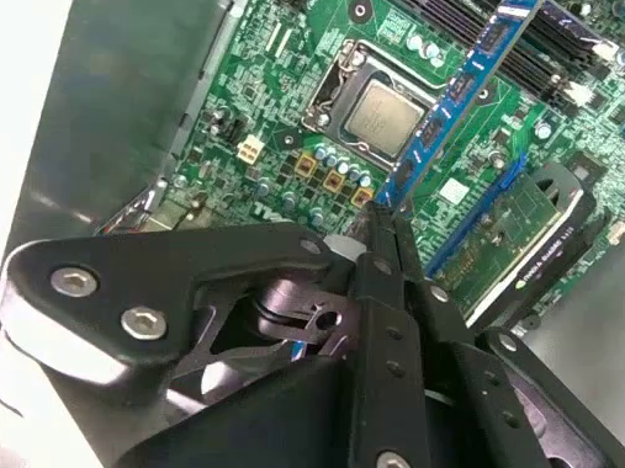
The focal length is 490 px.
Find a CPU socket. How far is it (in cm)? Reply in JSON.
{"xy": [377, 112], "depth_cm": 25.6}
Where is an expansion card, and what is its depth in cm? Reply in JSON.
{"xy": [513, 239], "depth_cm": 22.9}
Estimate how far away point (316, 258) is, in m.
0.115
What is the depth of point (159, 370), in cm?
7.1
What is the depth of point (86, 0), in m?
0.121
